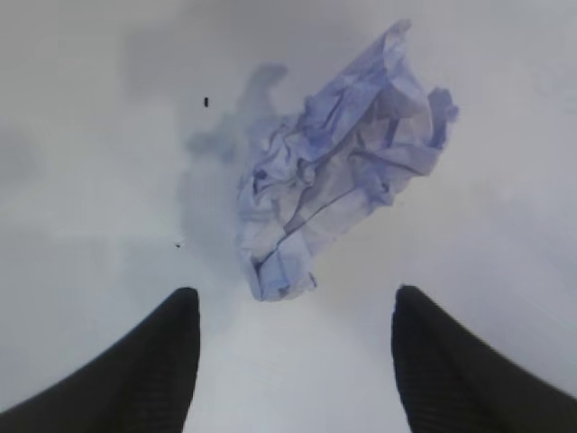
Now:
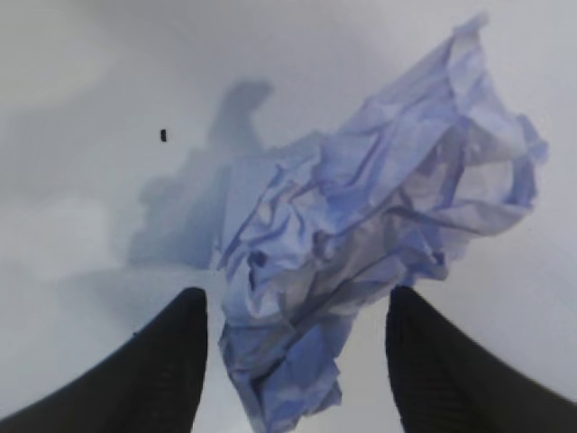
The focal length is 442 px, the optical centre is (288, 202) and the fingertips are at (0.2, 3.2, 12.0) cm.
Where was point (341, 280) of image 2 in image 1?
[320, 203]
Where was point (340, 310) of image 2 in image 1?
[320, 230]
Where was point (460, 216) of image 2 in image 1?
[396, 154]
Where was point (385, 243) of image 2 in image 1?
[352, 179]
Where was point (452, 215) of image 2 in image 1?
[391, 153]
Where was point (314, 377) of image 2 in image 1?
[295, 266]
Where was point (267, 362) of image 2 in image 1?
[265, 251]
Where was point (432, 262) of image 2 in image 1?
[381, 190]
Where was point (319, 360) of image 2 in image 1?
[299, 255]
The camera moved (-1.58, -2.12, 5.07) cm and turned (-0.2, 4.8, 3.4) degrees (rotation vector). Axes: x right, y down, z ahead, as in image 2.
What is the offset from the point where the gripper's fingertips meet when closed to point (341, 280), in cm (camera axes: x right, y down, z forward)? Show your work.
Match in image 1: (320, 203)
Lens distortion: small
Corrected for the turn = (320, 203) rotated by (0.2, -4.8, -3.4) degrees = (283, 201)
Parallax in y = 201 - 280 = -79 px
Pixels from centre = 201 - 202 = -1 px
Depth = (focal length * move down - pixels from centre * move ahead) / parallax = (442 * (-2.12) - (-1) * 5.07) / (-79) = (-937.04 - (-5.07)) / (-79) = -931.97 / (-79) = 11.8 cm
Right of the camera = (x - centre x) * depth / focal length = (341 - 288) * 11.8 / 442 = 1.4 cm
Down from the camera = (y - centre y) * depth / focal length = (280 - 202) * 11.8 / 442 = 2.1 cm
From the fingertips = (right, down, depth) - fingertips = (1.4, 2.1, 11.8) - (0.2, 3.2, 12.0) = (1.2, -1.1, -0.2) cm
If I closed now, would that point be between the fingertips? maybe
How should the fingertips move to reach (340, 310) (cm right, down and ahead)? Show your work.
Match in image 1: (320, 230)
Lens distortion: small
Corrected for the turn = (320, 230) rotated by (0.2, -4.8, -3.4) degrees = (284, 228)
Parallax in y = 228 - 310 = -82 px
Pixels from centre = 228 - 202 = 26 px
Depth = (focal length * move down - pixels from centre * move ahead) / parallax = (442 * (-2.12) - 26 * 5.07) / (-82) = (-937.04 - 131.82) / (-82) = -1068.86 / (-82) = 13.0 cm
Right of the camera = (x - centre x) * depth / focal length = (340 - 288) * 13.0 / 442 = 1.5 cm
Down from the camera = (y - centre y) * depth / focal length = (310 - 202) * 13.0 / 442 = 3.2 cm
From the fingertips = (right, down, depth) - fingertips = (1.5, 3.2, 13.0) - (0.2, 3.2, 12.0) = (1.3, 0.0, 1.0) cm
If I closed now, would that point be between the fingertips? maybe
